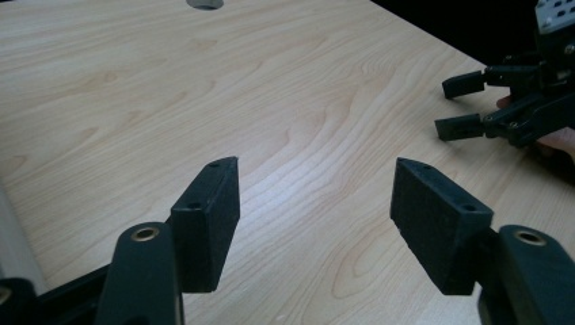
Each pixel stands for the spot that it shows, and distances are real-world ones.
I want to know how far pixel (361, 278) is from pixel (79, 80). 30.0 cm.
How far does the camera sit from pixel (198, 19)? 37.0 cm.
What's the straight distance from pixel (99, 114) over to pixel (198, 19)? 18.8 cm.
